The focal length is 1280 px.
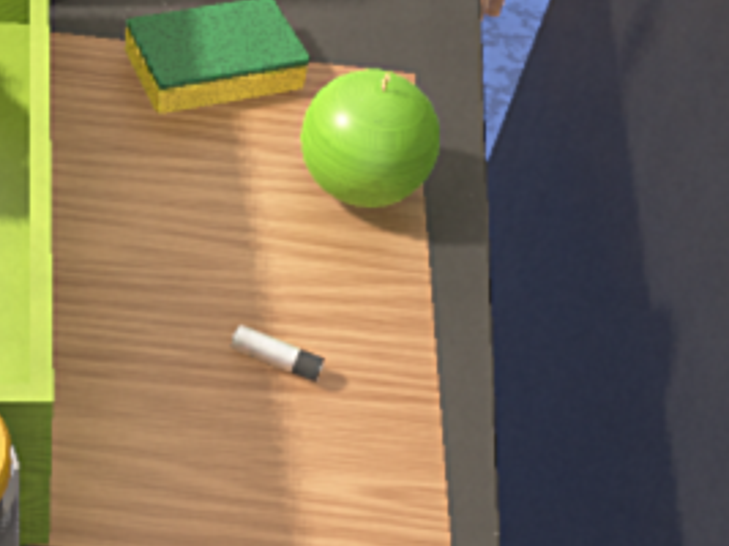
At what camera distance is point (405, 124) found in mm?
742

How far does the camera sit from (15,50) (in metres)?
0.820

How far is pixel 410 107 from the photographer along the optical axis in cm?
74.7

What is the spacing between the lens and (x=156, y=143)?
0.793 metres

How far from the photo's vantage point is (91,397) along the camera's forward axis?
0.658 m

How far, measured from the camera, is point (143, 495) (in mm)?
626
